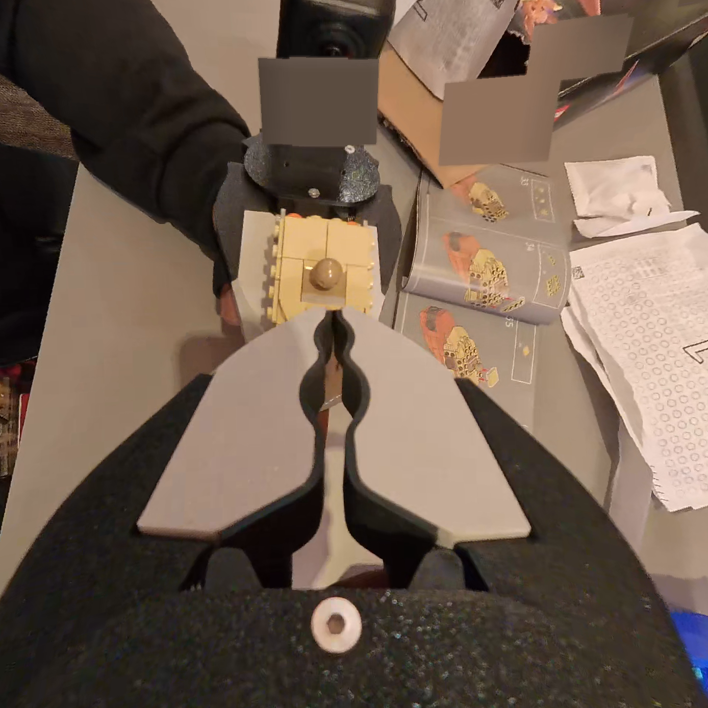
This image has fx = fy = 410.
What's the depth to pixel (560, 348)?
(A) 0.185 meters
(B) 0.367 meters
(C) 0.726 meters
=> B
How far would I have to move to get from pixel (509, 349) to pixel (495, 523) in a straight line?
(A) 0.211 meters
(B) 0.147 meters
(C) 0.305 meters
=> C
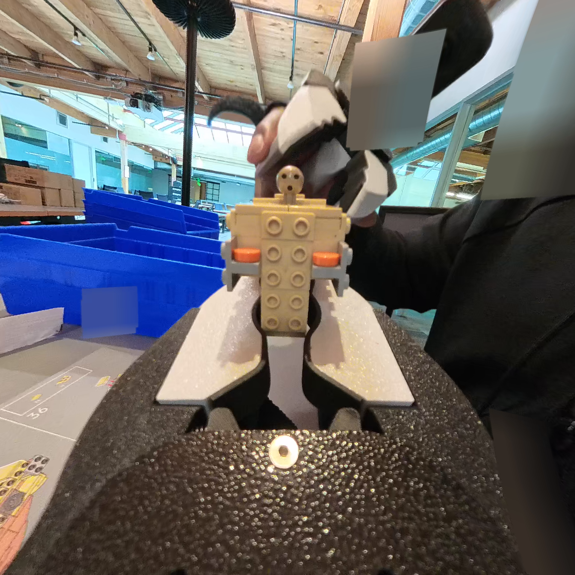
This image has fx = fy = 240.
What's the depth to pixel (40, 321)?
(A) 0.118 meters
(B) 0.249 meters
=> B
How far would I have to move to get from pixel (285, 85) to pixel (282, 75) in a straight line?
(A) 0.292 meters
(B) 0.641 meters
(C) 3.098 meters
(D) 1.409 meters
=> A
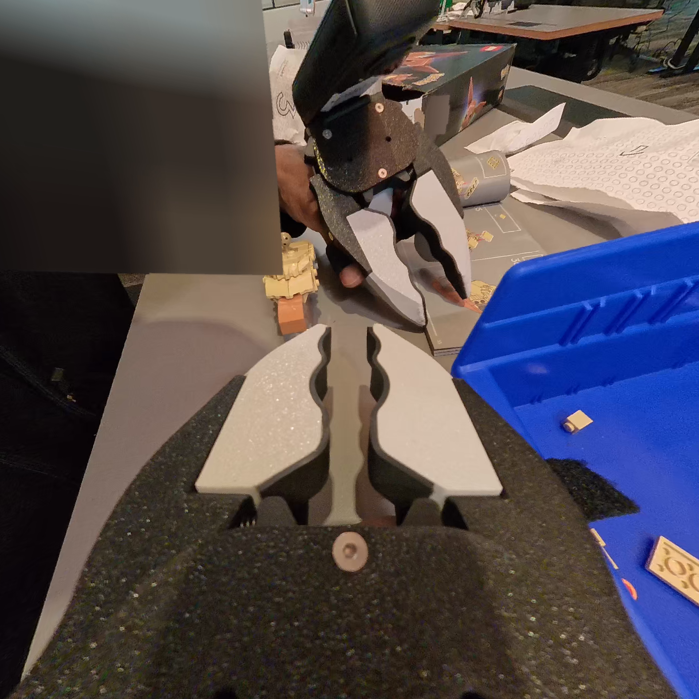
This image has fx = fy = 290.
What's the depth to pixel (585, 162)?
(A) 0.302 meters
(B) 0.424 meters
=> A
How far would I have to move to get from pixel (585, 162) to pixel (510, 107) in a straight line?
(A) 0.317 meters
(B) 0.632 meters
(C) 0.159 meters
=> A
